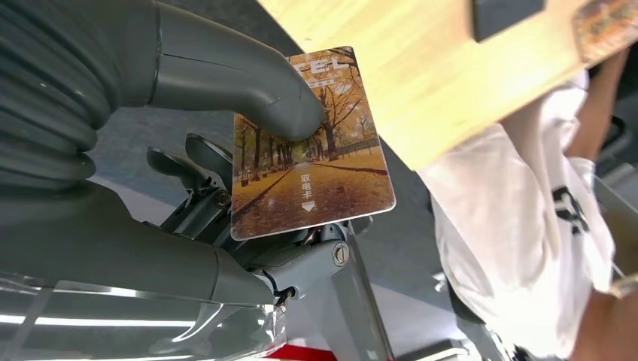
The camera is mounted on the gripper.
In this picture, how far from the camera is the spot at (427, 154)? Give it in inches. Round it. 19
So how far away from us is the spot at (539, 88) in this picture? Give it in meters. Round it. 0.42
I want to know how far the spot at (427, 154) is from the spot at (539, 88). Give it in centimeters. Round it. 16
